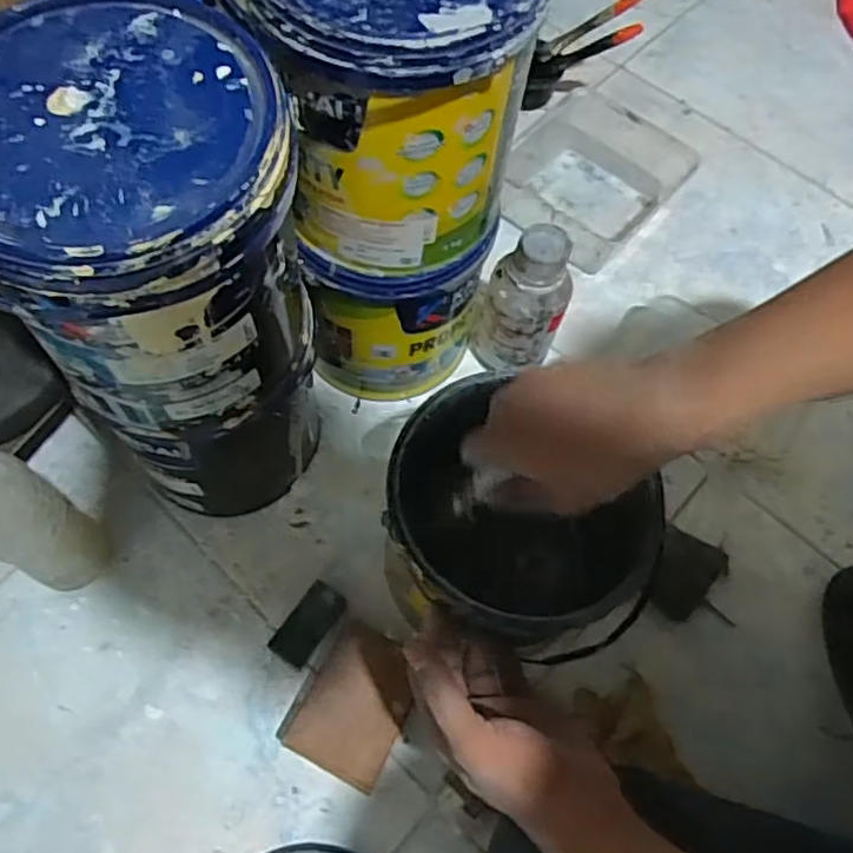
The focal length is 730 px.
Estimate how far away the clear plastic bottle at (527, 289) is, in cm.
68.7
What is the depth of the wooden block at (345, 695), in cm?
59.5
